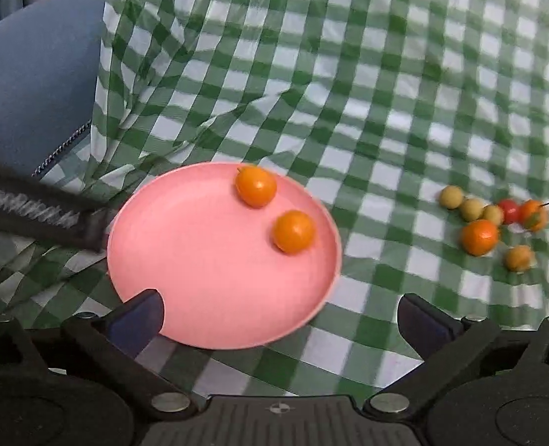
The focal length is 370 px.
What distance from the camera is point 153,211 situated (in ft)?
1.108

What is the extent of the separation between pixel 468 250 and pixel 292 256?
0.603 ft

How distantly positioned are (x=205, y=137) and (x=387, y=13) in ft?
1.055

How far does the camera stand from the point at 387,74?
0.487m

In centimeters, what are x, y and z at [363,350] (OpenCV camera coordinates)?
(7.0, 10.1, 27.7)

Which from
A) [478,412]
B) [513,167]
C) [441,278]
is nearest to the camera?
[478,412]

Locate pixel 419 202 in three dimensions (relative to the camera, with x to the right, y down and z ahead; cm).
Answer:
(16.3, -2.2, 39.4)

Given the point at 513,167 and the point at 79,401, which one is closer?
the point at 79,401

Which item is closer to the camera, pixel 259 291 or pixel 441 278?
pixel 259 291

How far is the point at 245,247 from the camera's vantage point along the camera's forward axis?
33.1cm

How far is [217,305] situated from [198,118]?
0.261m

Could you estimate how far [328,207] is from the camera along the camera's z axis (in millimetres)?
381

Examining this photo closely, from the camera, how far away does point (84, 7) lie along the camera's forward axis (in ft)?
1.176

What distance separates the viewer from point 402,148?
1.472ft

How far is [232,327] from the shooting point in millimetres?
277

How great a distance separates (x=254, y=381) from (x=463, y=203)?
29.2 centimetres

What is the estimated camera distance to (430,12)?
450 mm

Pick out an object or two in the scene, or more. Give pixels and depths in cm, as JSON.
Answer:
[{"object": "green-and-white checked tablecloth", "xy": [384, 48], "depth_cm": 47.9}]
